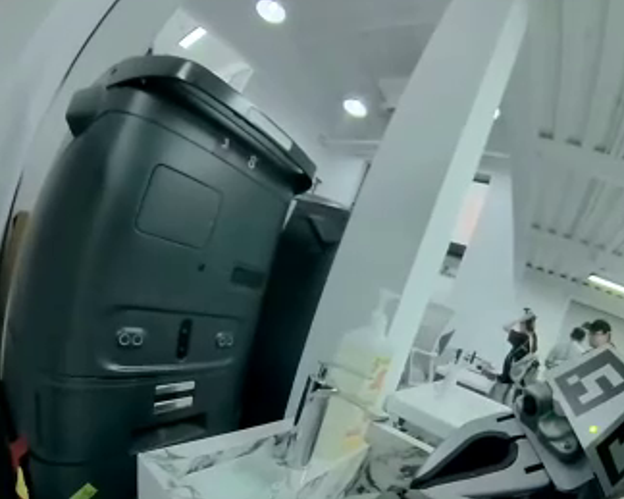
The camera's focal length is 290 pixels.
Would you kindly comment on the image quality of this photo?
The image is somewhat soft, with a cool greenish tint.
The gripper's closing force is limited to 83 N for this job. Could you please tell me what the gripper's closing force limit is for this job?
The gripper's closing force limit is 83 N.
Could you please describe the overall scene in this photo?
The photo shows a tilted view of an indoor space with a large dark bin-like container on the left and a marble-patterned basin with a faucet at the bottom. A white partition rises through the middle, and a few people are visible in the background on the right. Part of a gripper with black-and-white marker patterns appears in the lower right corner.
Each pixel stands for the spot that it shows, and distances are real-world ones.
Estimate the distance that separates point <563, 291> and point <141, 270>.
5.548 m.
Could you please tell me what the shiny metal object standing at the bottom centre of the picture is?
A faucet
